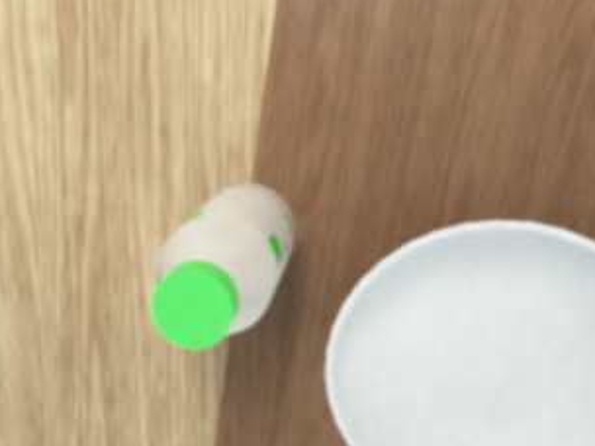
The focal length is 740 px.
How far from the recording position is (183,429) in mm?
407

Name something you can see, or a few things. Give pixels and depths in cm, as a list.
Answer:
- bottle (222, 267): 27.1 cm
- bowl (503, 370): 37.6 cm

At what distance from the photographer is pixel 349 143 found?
362mm

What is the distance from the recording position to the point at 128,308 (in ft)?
1.29

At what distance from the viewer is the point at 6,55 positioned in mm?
369

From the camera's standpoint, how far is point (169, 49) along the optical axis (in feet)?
1.18
